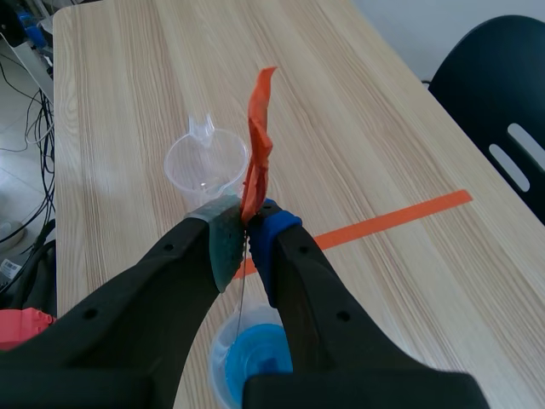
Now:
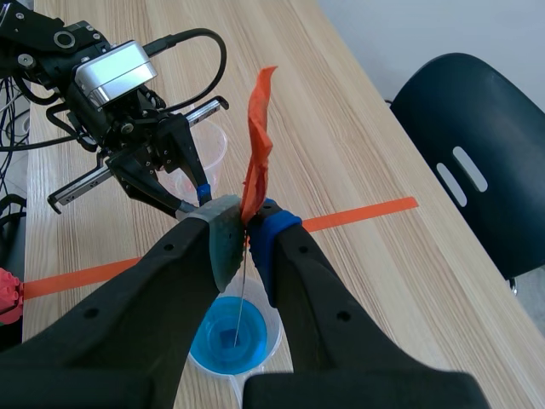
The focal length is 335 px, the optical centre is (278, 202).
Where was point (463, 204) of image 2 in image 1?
[525, 189]
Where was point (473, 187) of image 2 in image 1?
[537, 168]
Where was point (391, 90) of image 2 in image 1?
[429, 69]
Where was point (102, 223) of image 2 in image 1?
[129, 249]
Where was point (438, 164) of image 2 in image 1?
[491, 146]
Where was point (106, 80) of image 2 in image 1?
moved
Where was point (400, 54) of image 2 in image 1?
[435, 26]
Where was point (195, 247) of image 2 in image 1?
on the gripper
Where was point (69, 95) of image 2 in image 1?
moved
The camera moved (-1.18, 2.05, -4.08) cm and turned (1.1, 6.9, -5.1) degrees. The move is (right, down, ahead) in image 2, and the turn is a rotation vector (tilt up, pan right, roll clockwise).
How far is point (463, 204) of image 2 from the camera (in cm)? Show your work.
In image 1: (525, 189)
Lens distortion: too large to triangulate
Estimated depth: about 68.4 cm
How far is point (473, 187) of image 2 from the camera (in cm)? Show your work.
In image 1: (537, 168)
Lens distortion: too large to triangulate
Estimated depth: about 66.0 cm
